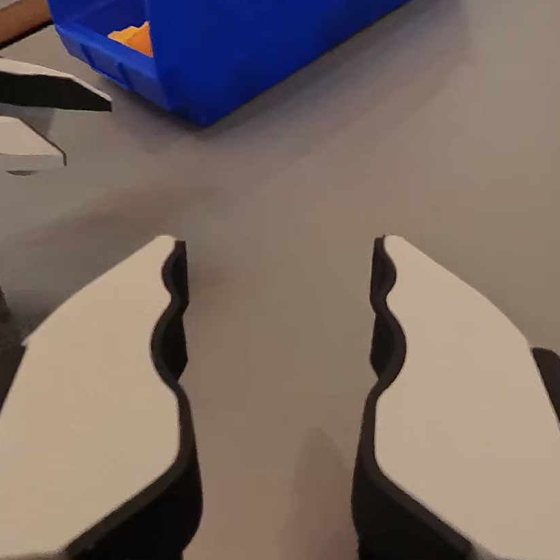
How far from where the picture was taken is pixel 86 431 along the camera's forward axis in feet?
0.249

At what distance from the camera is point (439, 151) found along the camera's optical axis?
301 millimetres

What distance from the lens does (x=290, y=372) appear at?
0.741 ft

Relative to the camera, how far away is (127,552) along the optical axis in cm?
6.7

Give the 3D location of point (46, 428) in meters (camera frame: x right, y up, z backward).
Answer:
(-0.033, -0.021, -0.077)

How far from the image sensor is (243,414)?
0.715ft

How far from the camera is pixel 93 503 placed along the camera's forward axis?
0.218 feet

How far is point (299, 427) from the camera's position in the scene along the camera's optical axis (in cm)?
20.7

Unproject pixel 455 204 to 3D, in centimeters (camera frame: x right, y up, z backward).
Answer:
(8.6, 3.5, -26.9)

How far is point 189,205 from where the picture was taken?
330 millimetres

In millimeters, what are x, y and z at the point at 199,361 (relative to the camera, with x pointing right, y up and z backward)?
(-36, -37, -243)

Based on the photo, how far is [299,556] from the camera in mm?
176
